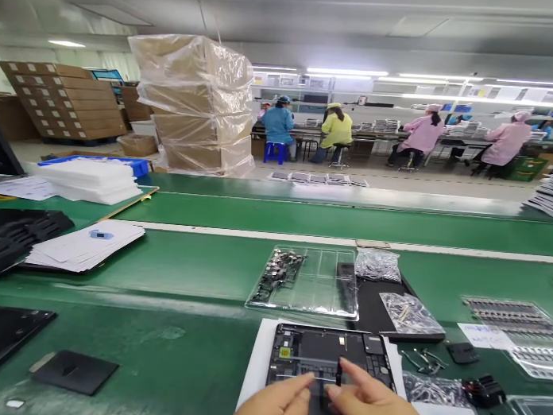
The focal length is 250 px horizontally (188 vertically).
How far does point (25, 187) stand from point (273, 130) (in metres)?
3.46

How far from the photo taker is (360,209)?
1.00m

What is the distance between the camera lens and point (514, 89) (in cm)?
353.9

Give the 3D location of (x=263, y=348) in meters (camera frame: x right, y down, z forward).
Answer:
(-0.018, 0.276, 0.335)

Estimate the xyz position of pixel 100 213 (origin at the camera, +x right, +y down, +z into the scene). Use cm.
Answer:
(-59.4, 3.2, 86.4)

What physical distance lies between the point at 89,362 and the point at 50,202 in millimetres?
845

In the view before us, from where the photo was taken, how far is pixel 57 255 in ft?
2.01

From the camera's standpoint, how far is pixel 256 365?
0.31m

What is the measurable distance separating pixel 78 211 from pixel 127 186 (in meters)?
0.21

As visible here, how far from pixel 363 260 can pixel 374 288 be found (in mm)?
113

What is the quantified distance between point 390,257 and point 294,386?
50.8cm

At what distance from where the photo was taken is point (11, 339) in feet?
1.30

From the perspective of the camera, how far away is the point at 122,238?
0.68 meters

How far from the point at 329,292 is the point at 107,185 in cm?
91.9

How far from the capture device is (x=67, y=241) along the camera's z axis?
675 mm

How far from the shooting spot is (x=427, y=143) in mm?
4086

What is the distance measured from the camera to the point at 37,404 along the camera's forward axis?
12.40 inches

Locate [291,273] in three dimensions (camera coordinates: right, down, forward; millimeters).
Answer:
(37, 213, 573)
